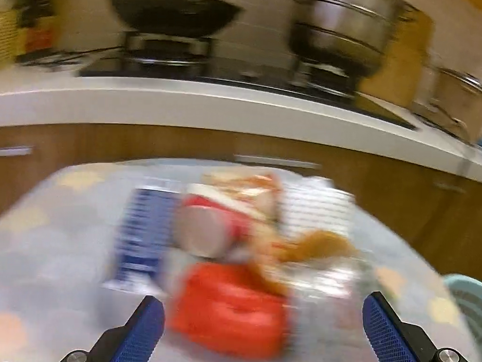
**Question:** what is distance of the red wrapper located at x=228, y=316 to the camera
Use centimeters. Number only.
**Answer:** 19.2

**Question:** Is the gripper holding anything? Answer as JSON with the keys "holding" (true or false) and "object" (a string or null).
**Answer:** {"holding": false, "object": null}

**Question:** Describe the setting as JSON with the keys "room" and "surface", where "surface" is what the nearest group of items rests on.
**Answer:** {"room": "kitchen", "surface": "table with a pale covering that has a pattern of light grey, yellow and orange patches"}

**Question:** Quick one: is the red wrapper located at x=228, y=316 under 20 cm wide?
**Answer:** yes

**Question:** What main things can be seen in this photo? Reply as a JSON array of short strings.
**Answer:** ["red package", "dark blue and white item", "red and white can-like item", "orange-brown items", "white textured item", "clear plastic-like item", "stove", "dark pan", "metal pot", "countertop", "wooden cabinets"]

